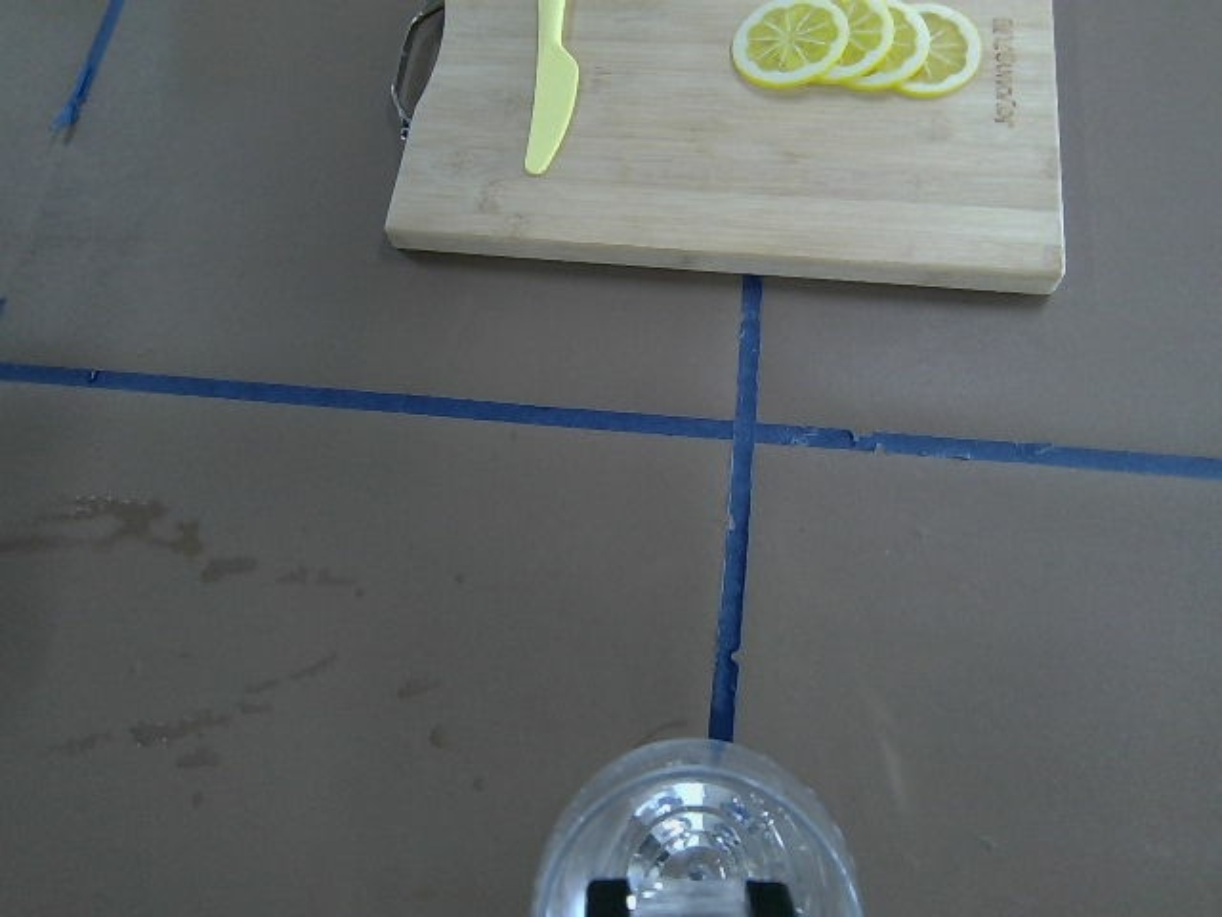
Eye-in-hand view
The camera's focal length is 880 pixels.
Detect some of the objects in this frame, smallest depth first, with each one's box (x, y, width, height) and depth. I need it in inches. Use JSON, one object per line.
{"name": "wooden cutting board", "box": [388, 0, 676, 294], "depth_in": 17.6}
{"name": "lemon slice", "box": [846, 0, 86, 92], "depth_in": 17.6}
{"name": "lemon slice", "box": [819, 0, 76, 84], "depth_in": 17.7}
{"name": "lemon slice", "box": [897, 4, 84, 93], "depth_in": 17.7}
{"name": "lemon slice", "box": [731, 0, 119, 88], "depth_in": 18.1}
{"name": "yellow plastic knife", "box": [525, 0, 54, 176], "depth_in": 18.2}

